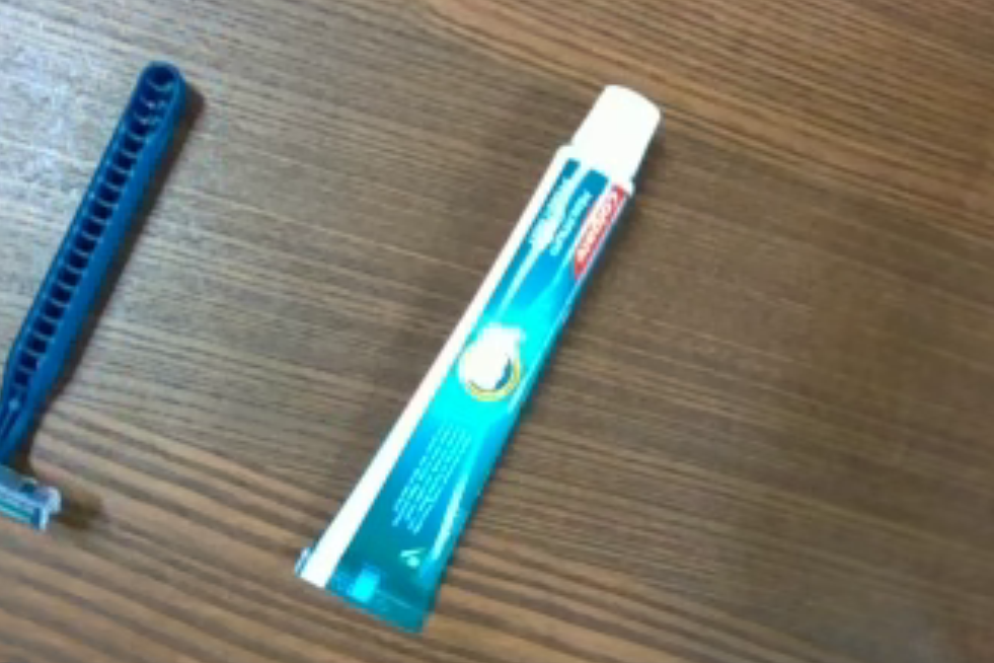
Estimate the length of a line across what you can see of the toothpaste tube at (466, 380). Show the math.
Physical size ≈ 14.2 cm
Edges: (356, 601), (613, 87)
Size in the image = √((613 - 356)² + (601 - 87)²) = 575 px
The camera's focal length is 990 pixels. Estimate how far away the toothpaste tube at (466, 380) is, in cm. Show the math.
Depth = focal length × physical size / size in the image = 990 × 14.2 / 575 = 24.4 cm
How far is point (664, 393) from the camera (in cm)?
26.1
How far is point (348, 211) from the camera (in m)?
0.252
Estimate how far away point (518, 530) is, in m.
0.256
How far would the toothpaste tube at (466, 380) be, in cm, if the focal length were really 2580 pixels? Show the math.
Depth = focal length × physical size / size in the image = 2580 × 14.2 / 575 = 63.7 cm
